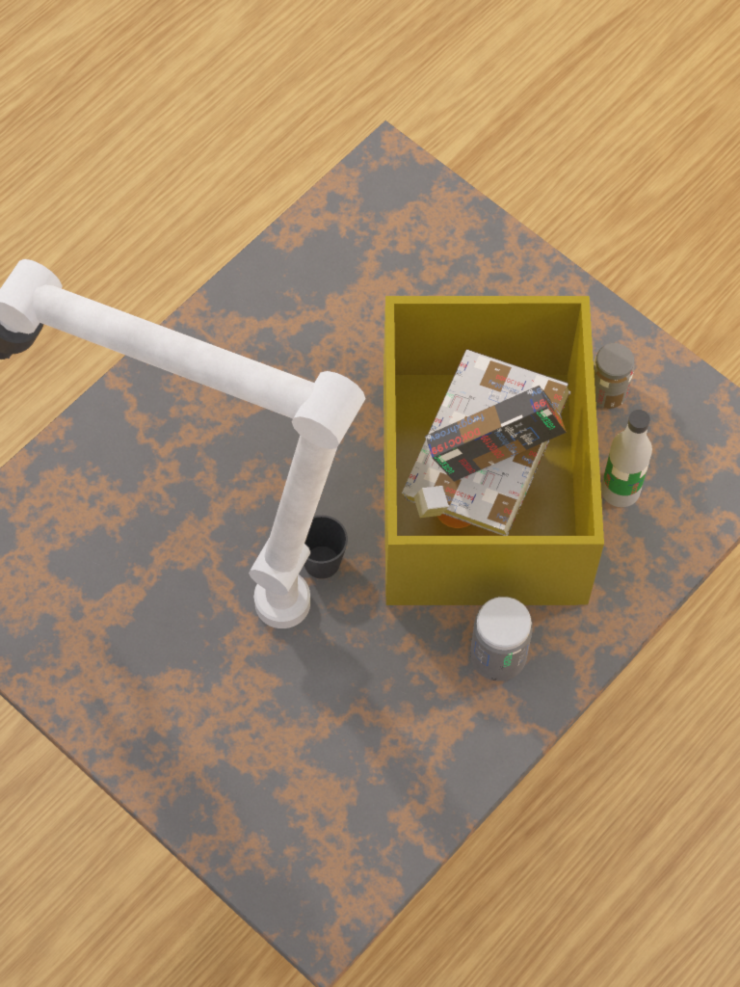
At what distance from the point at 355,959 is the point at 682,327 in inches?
75.33

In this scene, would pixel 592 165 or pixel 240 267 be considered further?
pixel 592 165

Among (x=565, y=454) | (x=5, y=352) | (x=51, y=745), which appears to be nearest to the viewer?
(x=5, y=352)

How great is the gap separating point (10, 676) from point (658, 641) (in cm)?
149.3

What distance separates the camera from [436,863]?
2.96 m

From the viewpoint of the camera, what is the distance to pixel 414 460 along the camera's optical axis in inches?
127.06

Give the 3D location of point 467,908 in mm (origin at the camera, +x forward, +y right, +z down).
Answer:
(3867, 179, 760)

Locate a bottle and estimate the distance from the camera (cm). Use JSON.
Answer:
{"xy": [627, 462], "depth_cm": 307.0}

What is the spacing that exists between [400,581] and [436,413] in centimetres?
33.7

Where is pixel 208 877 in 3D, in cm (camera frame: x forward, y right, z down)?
(294.6, -22.5, 53.6)

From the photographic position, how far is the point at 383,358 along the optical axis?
323.6 centimetres

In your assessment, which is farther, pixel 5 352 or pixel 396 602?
pixel 396 602

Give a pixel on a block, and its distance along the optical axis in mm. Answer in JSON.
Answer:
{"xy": [431, 501], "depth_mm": 3002}

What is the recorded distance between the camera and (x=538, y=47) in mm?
4714

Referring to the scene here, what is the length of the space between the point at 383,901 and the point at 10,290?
997 millimetres

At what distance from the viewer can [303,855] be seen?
2.96 meters

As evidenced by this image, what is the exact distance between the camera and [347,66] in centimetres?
468.6

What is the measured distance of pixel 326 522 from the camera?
3.11 m

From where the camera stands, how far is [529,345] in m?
3.21
